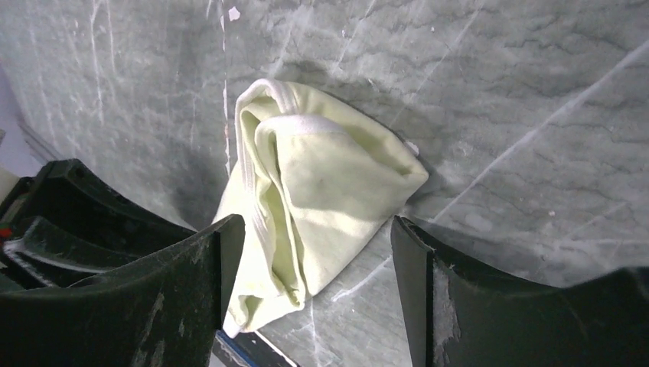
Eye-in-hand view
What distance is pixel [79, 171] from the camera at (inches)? 8.7 in
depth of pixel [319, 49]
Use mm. 145 mm
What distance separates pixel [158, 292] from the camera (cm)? 7.7 cm
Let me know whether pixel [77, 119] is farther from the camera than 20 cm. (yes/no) yes
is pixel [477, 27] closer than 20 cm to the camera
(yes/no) yes
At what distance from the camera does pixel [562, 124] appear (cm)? 10.3 cm
